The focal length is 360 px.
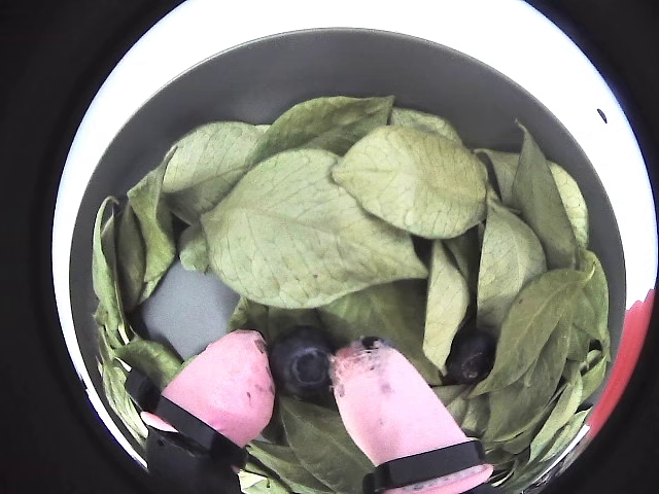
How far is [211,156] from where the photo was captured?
0.101 m

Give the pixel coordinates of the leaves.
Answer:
(310,232)
